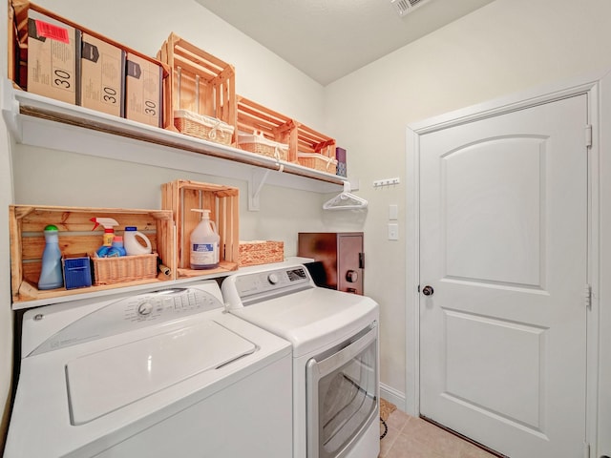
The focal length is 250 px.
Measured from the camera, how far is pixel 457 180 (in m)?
1.67

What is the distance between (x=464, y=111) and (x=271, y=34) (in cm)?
145

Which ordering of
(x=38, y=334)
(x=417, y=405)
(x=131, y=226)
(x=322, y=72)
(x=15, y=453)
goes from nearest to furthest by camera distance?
(x=15, y=453) < (x=38, y=334) < (x=131, y=226) < (x=417, y=405) < (x=322, y=72)

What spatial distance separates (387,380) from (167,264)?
185cm

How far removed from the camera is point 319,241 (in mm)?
1910

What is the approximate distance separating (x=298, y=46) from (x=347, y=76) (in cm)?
56

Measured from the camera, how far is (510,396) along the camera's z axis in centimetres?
150

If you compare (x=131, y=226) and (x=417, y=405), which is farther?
(x=417, y=405)

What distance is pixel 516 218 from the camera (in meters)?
1.48

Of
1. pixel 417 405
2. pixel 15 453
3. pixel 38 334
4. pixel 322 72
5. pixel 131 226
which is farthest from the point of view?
pixel 322 72

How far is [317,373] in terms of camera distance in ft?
3.28

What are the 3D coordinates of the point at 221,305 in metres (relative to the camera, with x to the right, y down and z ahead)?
(-0.44, 0.40, 1.28)

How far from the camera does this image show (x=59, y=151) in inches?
42.9

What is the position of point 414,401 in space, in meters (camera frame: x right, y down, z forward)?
(0.80, 1.26, 1.82)

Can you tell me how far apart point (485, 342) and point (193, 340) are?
5.64 feet

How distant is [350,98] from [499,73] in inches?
42.8

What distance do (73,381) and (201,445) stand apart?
1.37ft

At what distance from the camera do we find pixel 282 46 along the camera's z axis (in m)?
1.92

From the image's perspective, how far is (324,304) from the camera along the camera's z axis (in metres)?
1.36

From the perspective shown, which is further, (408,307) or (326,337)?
(408,307)

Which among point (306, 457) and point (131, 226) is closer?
point (306, 457)

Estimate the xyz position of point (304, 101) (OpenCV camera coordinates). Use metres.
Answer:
(-0.01, -1.16, 2.26)

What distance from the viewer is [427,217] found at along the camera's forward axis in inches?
70.7
